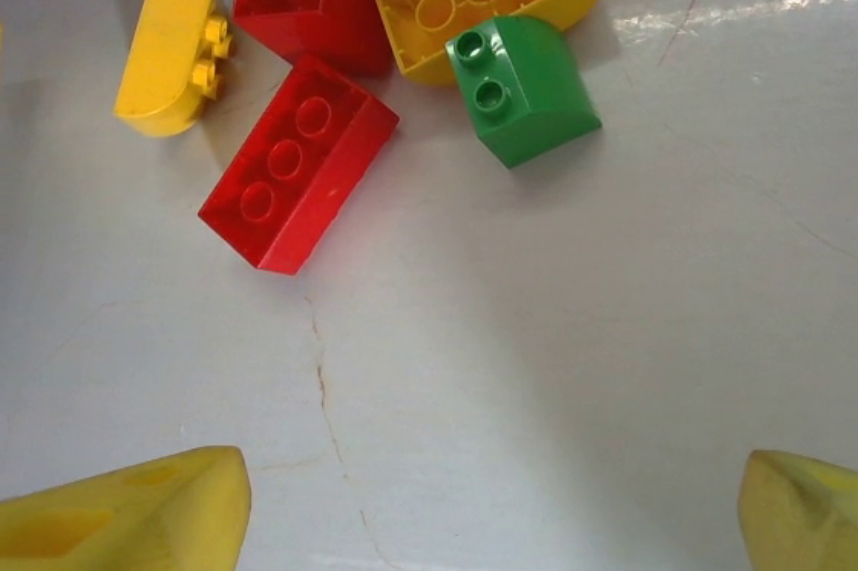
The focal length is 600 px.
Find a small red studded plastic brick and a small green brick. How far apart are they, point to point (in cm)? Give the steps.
Small red studded plastic brick: pixel (322, 130), depth ~ 18.3 cm
Small green brick: pixel (518, 80), depth ~ 15.8 cm
Difference across the image ~ 5.9 cm
Depth difference = 18.3 - 15.8 = 2.5 cm
Distance = sqrt(difference across the image**2 + depth difference**2) = sqrt(5.9**2 + 2.5**2) = 6.4 cm
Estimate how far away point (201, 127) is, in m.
0.228
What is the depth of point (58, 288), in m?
0.241
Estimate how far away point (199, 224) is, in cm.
22.2
